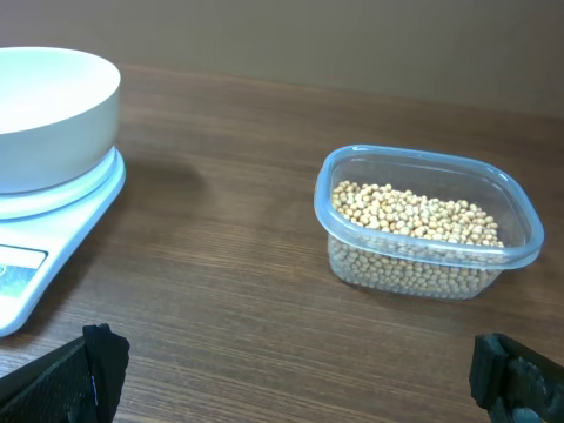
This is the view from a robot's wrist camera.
Pixel (72, 87) lies at roughly 376mm from the camera.
Relative to the camera, pixel (150, 136) sits at a depth of 457mm.
Pixel (78, 74) lies at a distance from pixel (60, 64) of about 19mm.
Looking through the camera, pixel (297, 94) is about 571mm away.
The estimated depth of pixel (78, 74) from the camera is 371mm.
The distance from pixel (150, 136) to pixel (72, 87) is 100mm.
